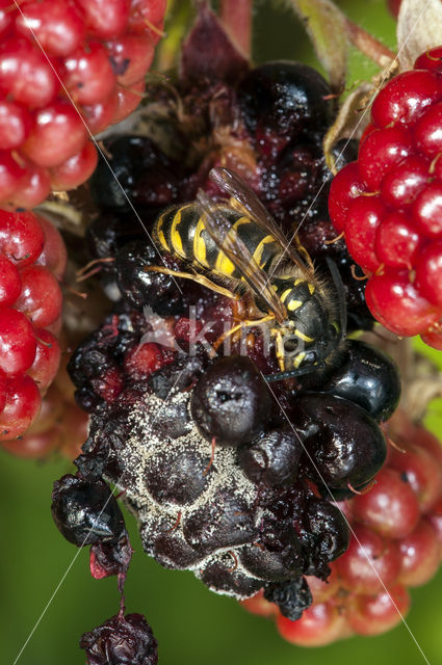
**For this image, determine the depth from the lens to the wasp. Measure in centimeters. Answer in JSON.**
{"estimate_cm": 5.8}

